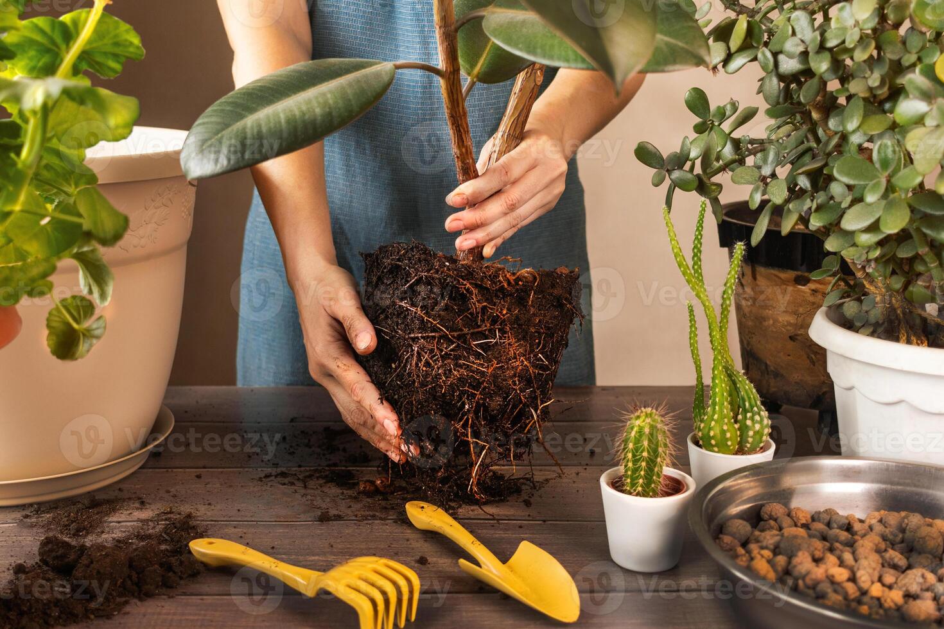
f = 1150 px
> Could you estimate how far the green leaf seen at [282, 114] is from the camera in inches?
32.9
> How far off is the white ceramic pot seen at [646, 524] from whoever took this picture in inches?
35.2
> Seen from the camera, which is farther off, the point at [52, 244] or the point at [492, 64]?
point at [492, 64]
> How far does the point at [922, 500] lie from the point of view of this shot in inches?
35.1
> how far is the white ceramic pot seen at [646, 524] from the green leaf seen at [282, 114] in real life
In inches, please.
16.3
